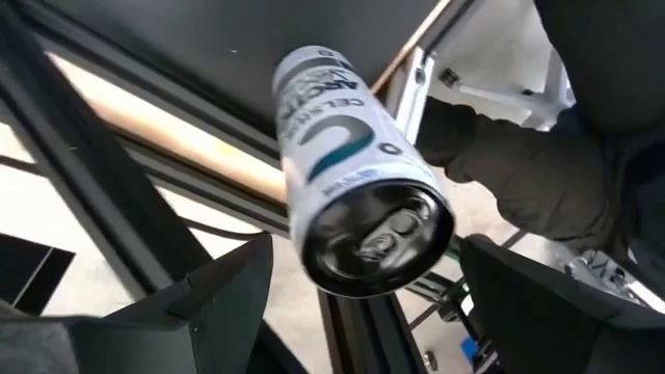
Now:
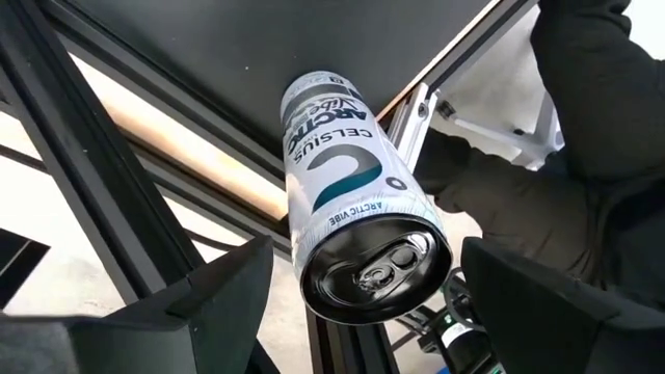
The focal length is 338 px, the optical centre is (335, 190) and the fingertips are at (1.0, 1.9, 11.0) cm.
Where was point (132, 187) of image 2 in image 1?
[126, 184]
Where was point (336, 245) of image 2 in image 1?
[332, 217]
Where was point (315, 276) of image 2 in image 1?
[315, 251]
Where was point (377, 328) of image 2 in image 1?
[390, 302]
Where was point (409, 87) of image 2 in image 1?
[404, 53]
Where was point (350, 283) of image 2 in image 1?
[352, 255]
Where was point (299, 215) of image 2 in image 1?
[294, 191]
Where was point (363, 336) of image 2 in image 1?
[376, 310]
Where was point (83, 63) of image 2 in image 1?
[65, 63]
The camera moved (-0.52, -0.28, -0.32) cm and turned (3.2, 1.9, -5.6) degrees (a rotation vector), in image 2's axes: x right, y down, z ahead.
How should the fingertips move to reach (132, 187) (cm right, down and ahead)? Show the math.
In image 1: (126, 184)
Lens distortion: small
With the camera's turn undone = (126, 184) rotated by (-3.2, -1.9, 5.6) degrees = (111, 182)
Shift in x = 111 − 132 = -21 px
Pixels from centre = 111 − 335 = -224 px
Depth = (focal length × move right − pixels from centre × move ahead) ÷ shift = (338 × (-0.52) − (-224) × (-0.32)) ÷ (-21) = (-175.76 − 71.68) ÷ (-21) = -247.44 ÷ (-21) = 11.8 cm
Right of the camera = (x − centre x) × depth ÷ focal length = (132 − 335) × 11.8 ÷ 338 = -7.1 cm
Down from the camera = (y − centre y) × depth ÷ focal length = (187 − 190) × 11.8 ÷ 338 = -0.1 cm
From the fingertips = (right, down, depth) − fingertips = (-7.1, -0.1, 11.8) − (1.0, 1.9, 11.0) = (-8.1, -2.0, 0.8) cm
If I closed now, would that point be between the fingertips? no
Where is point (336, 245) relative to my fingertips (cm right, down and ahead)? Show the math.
In image 1: (332, 217)
Lens distortion: small
With the camera's turn undone = (332, 217) rotated by (-3.2, -1.9, 5.6) degrees = (317, 235)
Shift in x = 317 − 336 = -19 px
Pixels from centre = 317 − 335 = -18 px
Depth = (focal length × move right − pixels from centre × move ahead) ÷ shift = (338 × (-0.52) − (-18) × (-0.32)) ÷ (-19) = (-175.76 − 5.76) ÷ (-19) = -181.52 ÷ (-19) = 9.6 cm
Right of the camera = (x − centre x) × depth ÷ focal length = (336 − 335) × 9.6 ÷ 338 = 0.0 cm
Down from the camera = (y − centre y) × depth ÷ focal length = (245 − 190) × 9.6 ÷ 338 = 1.6 cm
From the fingertips = (right, down, depth) − fingertips = (0.0, 1.6, 9.6) − (1.0, 1.9, 11.0) = (-1.0, -0.3, -1.4) cm
If I closed now, would that point be between the fingertips? yes
